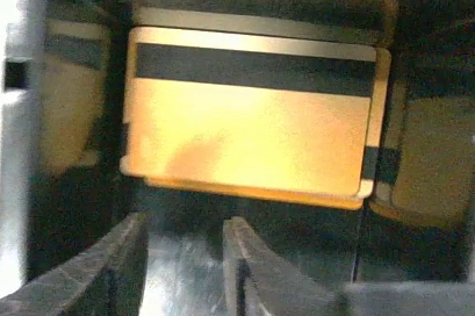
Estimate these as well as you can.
Input: How far off is the gold credit card near 250,116 from the hand's fingertips in cm? A rough figure will do. Number only.
Output: 4
